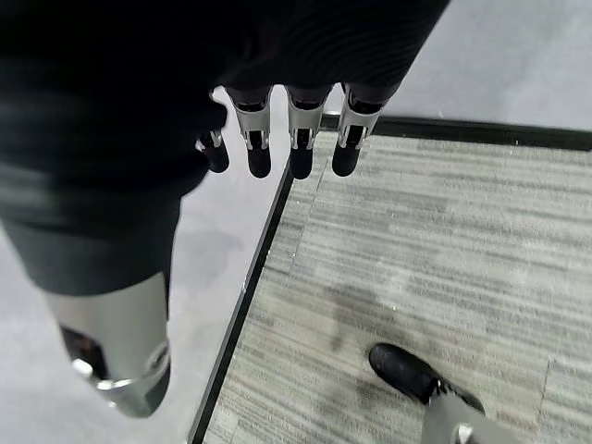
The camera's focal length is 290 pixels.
closer to camera: the surface at (385, 358) or the surface at (362, 238)? Reply in plain English.
Answer: I'd say the surface at (385, 358).
the depth at the surface at (547, 258)? Reply in plain English.
Answer: About 51.8 cm.
Quick check: how far is the surface at (362, 238) from the surface at (547, 258)? Reply in plain English.
Answer: About 32.0 cm, straight-line.
Give me the direct distance from the surface at (326, 273) to the surface at (363, 326). Reply in plain English.
Answer: Straight line: 13.1 cm.
What distance separates the surface at (385, 358) from the surface at (491, 84)? Reply in plain English.
Answer: It comes to 50.9 cm.
In this picture, how far from the camera is the surface at (491, 84)? Reply in plain English.
Answer: Depth: 49.8 cm.
How far away from the viewer does the surface at (363, 326) sit? Reply in plain English.
Answer: The camera is 58.6 cm from the surface at (363, 326).
Determine whether the surface at (586, 261) is positioned at a distance of less than 30 cm from the camera.
Answer: No
